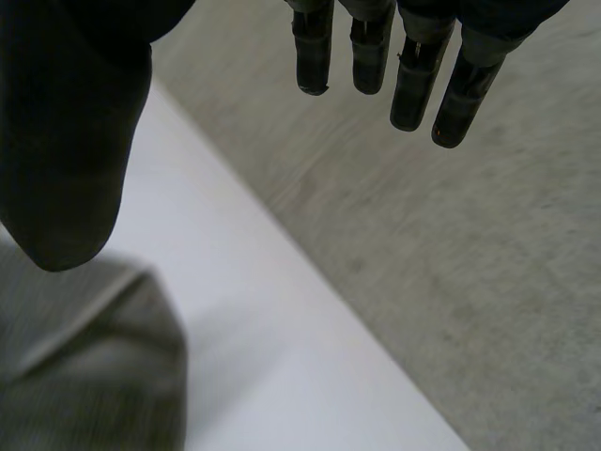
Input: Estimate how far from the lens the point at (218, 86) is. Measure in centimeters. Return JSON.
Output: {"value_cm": 80.9}
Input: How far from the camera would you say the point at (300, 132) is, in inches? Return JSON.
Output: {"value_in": 29.0}
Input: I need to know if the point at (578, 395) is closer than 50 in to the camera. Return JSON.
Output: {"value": true}
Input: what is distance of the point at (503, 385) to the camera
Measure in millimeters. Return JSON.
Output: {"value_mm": 622}
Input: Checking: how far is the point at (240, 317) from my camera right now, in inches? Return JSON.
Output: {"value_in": 19.0}
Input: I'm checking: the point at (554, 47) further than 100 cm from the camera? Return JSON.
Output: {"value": false}
